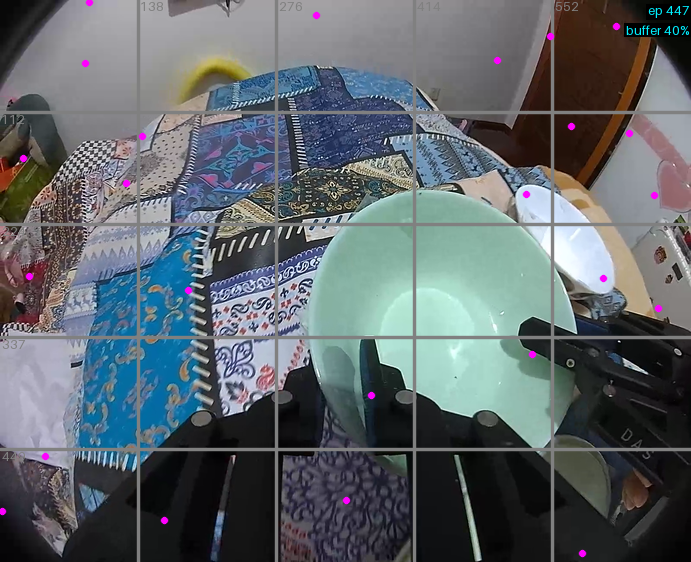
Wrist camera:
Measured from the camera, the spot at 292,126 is 42 cm away.
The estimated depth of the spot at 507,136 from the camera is 168 cm.
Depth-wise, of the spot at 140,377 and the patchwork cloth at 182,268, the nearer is the spot at 140,377.
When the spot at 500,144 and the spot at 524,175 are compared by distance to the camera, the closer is the spot at 524,175.
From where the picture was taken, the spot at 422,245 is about 15 cm away.
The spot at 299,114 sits 43 cm from the camera.
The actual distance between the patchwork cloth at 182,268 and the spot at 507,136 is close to 241 cm.
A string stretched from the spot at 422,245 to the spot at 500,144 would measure 208 cm.
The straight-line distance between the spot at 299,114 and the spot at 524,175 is 40 cm.
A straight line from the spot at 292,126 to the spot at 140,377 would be 45 cm long.
